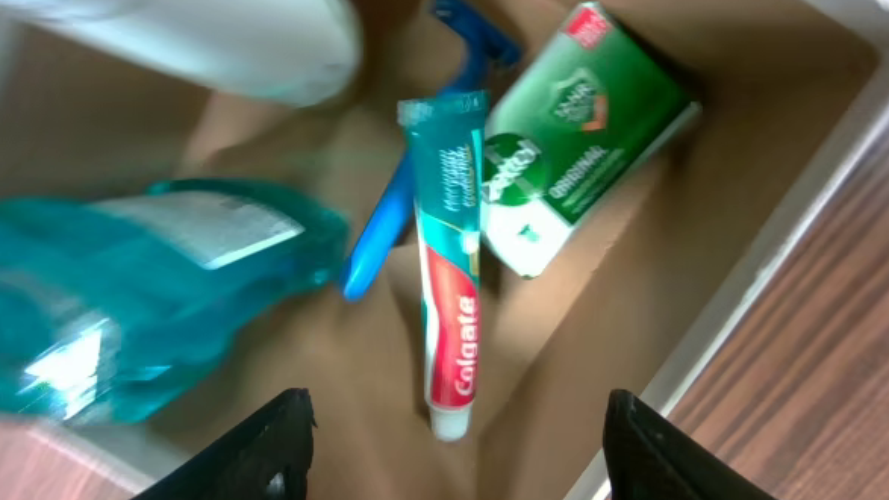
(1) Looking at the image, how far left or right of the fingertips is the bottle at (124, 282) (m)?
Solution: 0.066 m to the left
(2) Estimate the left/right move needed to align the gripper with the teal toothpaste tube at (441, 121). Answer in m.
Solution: 0.005 m to the left
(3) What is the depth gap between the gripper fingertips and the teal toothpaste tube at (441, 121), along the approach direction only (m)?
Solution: around 0.073 m
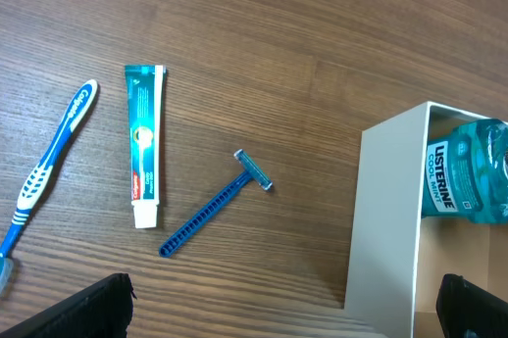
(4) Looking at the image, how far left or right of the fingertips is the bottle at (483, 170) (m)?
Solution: 0.137 m to the right
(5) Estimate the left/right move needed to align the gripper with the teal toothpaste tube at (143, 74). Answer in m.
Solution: 0.125 m to the left
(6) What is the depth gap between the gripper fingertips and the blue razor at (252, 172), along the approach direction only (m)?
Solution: around 0.191 m
